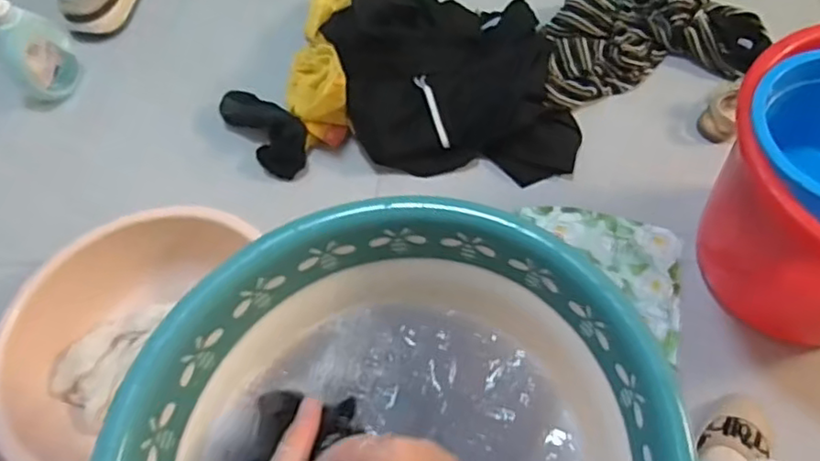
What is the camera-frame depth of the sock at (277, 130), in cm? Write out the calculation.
Edges: (228, 91), (298, 174)
Actual size parallel to the image plane ≈ 16.7 cm
Size in the image = √((298 − 228)² + (174 − 91)²) = 109 px
Focal length ≈ 630 px
Depth = focal length × actual size / size in the image = 630 × 16.7 / 109 = 96.5 cm
